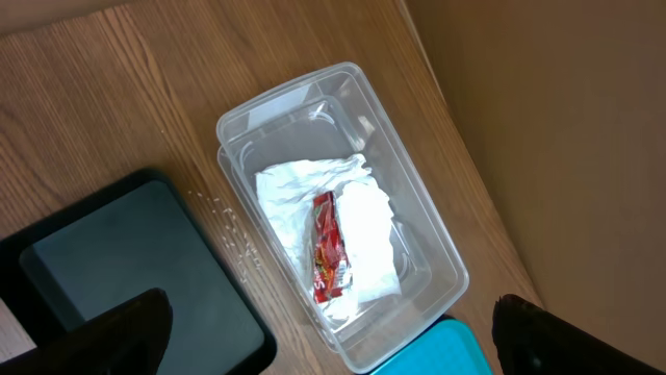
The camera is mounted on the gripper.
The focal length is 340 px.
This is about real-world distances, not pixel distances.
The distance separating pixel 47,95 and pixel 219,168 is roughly 8.0 inches.
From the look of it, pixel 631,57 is 13.1 inches from the camera.
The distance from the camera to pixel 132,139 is 16.0 inches.
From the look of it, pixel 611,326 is 19.0 inches from the camera.
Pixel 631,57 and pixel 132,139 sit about 21.6 inches from each other.
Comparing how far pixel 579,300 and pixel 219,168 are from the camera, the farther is pixel 579,300.
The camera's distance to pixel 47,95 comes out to 15.1 inches.
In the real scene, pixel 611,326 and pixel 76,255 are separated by 27.9 inches, point to point.
